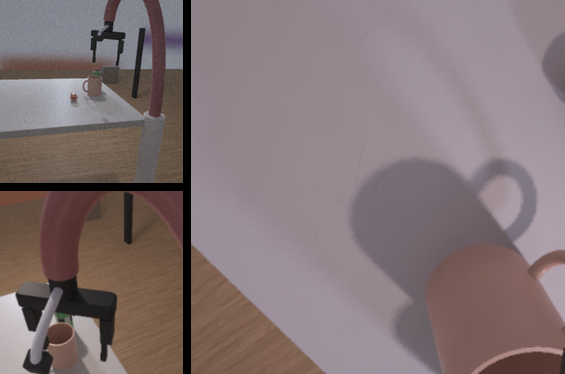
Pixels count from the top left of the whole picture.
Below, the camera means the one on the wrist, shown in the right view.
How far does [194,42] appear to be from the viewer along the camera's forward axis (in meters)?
0.299

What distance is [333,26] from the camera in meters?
0.301

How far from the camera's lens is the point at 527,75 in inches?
12.65

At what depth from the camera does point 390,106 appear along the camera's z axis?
0.324 meters

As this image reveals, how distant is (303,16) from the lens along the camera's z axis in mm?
297

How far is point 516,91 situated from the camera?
32.5cm

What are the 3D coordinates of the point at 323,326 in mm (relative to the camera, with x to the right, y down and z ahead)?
(-42, 106, 395)

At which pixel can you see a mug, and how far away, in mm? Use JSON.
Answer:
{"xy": [495, 324], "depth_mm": 298}

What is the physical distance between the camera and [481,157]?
343 millimetres

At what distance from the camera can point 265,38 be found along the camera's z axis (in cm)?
30.1

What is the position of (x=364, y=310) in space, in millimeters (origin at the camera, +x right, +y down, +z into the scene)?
(-10, 92, 390)
